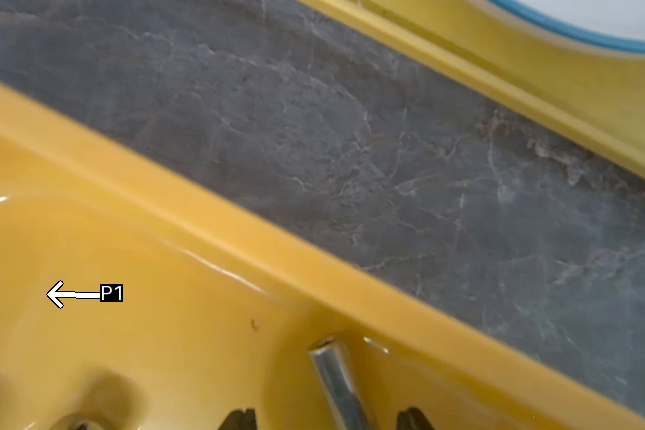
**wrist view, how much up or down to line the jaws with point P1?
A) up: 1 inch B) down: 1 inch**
A

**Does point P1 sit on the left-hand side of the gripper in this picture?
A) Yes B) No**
A

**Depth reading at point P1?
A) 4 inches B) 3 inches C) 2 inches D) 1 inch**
A

